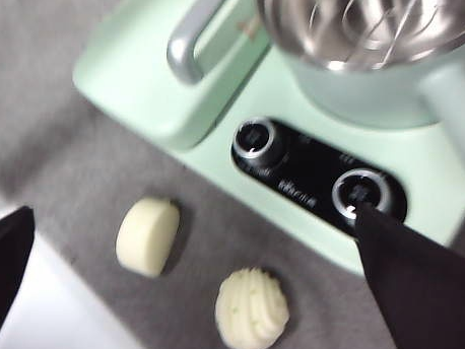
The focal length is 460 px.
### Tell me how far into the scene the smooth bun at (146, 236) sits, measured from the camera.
38 centimetres

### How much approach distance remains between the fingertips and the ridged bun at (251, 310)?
15 centimetres

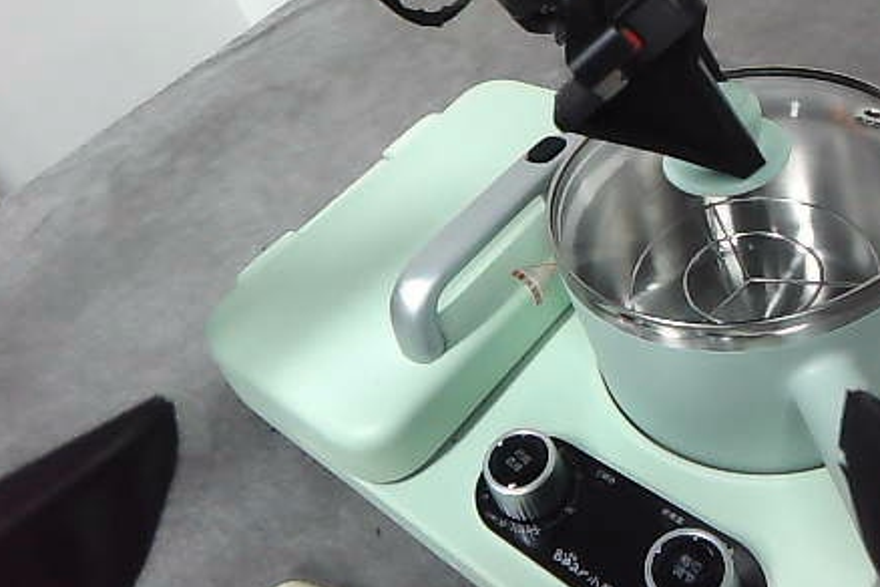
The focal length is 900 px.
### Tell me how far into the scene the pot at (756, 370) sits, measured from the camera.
33 centimetres

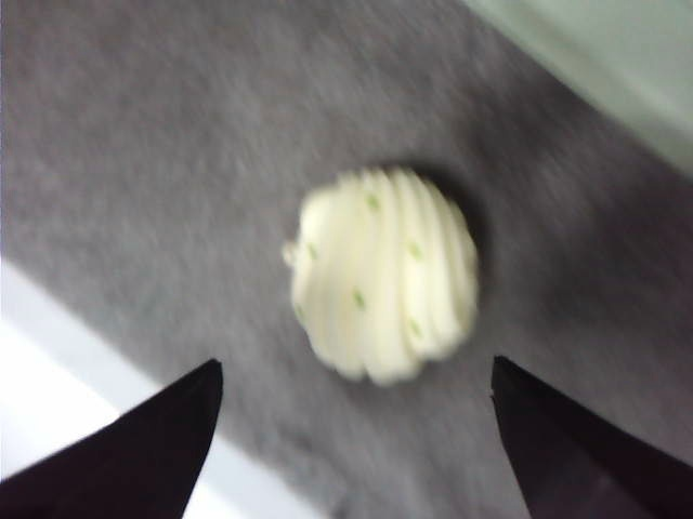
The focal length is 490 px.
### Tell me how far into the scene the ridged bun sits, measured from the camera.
13 centimetres

